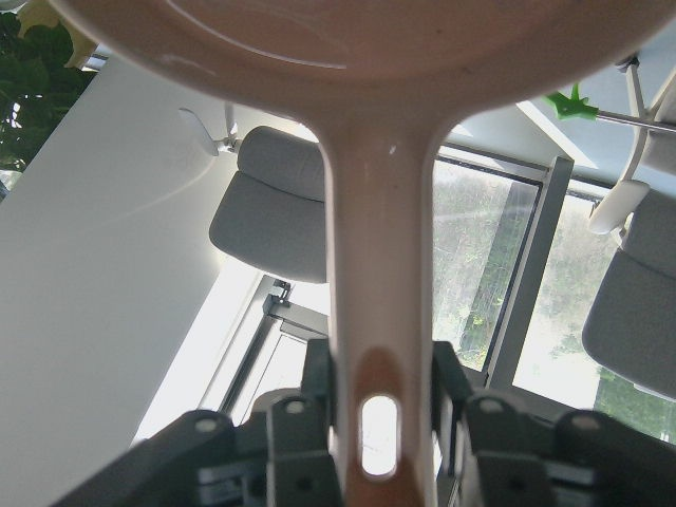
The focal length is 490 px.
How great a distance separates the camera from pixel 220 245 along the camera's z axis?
54.91 inches

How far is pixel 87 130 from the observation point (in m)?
1.673

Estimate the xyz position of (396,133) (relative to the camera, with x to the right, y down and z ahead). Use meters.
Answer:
(0.014, -0.031, 0.128)

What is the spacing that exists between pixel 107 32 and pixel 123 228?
1550 mm

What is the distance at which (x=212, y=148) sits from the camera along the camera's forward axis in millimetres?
1364

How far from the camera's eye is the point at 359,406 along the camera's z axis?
13.0 centimetres

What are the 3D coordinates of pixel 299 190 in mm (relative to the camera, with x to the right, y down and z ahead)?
(-120, -171, 1359)

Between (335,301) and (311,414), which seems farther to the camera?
(335,301)

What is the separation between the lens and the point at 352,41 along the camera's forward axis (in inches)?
5.58

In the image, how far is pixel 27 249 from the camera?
1.538 meters

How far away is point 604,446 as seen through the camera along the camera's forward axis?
9.0cm

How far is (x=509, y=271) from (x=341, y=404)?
62.33 inches

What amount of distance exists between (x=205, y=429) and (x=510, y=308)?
152.1 centimetres

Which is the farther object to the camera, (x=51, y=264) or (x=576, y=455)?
(x=51, y=264)

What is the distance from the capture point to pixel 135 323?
1.442 meters

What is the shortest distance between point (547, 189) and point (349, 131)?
1618mm

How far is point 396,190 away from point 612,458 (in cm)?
7.6

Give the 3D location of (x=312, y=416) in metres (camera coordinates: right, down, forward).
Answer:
(-0.006, 0.033, 0.098)

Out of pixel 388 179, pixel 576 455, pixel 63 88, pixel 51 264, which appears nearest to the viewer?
pixel 576 455

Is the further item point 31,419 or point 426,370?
point 31,419

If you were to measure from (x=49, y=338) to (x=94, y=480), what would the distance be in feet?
5.283

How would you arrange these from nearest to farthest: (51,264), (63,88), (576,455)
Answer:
1. (576,455)
2. (51,264)
3. (63,88)

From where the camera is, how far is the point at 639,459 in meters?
0.086
